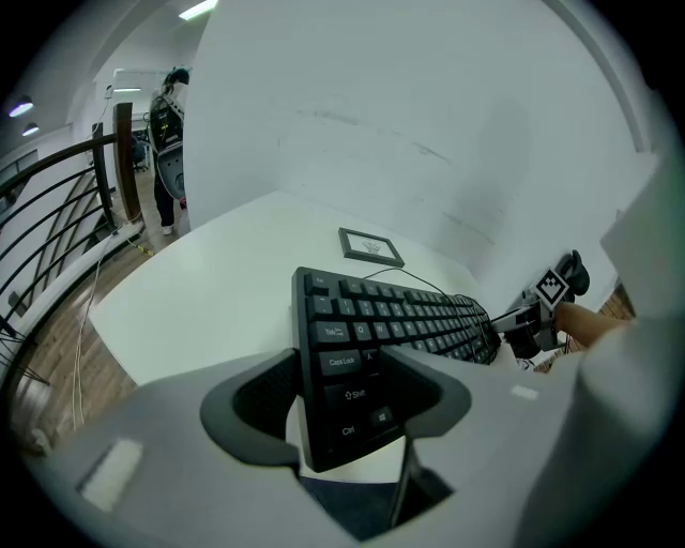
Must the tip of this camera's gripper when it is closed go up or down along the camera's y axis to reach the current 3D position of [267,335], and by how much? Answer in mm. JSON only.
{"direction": "down", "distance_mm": 24}

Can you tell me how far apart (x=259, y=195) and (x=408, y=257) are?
1.945 feet

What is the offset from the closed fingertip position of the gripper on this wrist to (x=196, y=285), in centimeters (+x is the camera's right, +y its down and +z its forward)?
(-21.2, -3.4, 7.7)

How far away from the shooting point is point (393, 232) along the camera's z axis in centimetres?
55.2

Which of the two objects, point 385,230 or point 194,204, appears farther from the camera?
point 194,204

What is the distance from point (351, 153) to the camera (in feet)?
1.442

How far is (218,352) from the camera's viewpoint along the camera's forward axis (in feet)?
0.466

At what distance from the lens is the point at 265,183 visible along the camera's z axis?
1.770 feet

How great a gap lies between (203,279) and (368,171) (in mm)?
515

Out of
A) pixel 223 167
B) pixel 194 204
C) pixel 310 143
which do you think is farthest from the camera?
pixel 194 204

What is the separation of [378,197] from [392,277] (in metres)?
0.310

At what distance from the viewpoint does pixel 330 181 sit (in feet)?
1.646

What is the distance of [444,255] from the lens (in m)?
0.567

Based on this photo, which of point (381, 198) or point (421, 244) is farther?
point (421, 244)

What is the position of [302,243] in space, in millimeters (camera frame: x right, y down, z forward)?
(-78, -59, 334)

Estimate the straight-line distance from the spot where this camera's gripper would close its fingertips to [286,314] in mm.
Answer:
124

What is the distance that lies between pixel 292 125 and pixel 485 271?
36.47 inches

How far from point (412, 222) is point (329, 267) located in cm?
39.2

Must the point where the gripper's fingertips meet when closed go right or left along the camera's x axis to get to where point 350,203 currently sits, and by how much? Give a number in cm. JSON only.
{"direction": "right", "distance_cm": 3.1}

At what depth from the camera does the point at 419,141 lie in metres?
0.377

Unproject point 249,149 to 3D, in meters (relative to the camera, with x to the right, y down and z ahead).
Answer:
(-0.329, -0.453, 0.468)

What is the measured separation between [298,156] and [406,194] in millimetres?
382

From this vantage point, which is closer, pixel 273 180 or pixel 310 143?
pixel 310 143

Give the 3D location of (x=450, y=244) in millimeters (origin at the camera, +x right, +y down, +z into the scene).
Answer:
(420, -102, 538)

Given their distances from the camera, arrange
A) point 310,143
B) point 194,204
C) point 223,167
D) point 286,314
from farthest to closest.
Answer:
1. point 194,204
2. point 223,167
3. point 310,143
4. point 286,314

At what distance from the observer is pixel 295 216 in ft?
1.377

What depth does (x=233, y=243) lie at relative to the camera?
0.271 m
